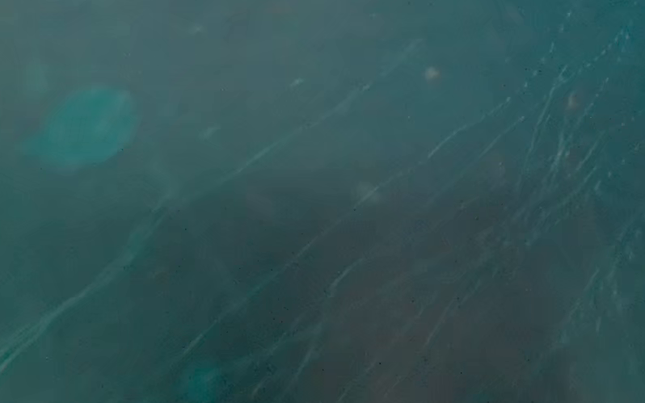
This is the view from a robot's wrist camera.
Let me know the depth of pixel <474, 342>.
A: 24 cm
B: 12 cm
B

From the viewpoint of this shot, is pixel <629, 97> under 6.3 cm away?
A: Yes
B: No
B

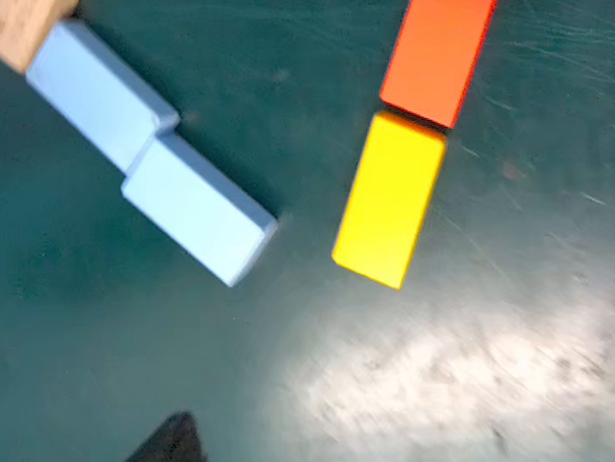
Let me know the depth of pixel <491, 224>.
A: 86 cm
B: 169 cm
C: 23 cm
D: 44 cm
C

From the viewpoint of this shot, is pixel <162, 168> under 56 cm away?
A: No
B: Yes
B

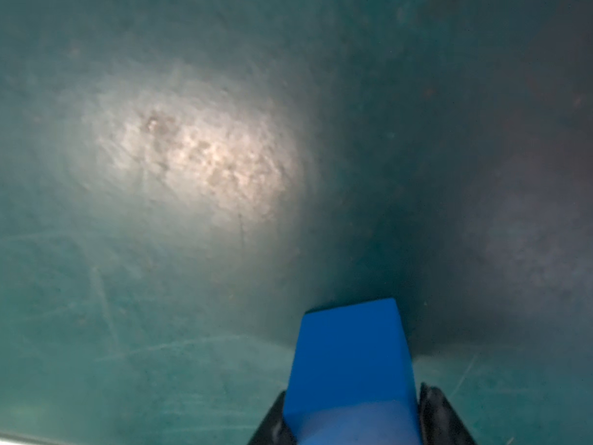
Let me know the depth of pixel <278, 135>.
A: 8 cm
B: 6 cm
A

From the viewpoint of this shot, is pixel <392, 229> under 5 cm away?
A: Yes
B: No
B

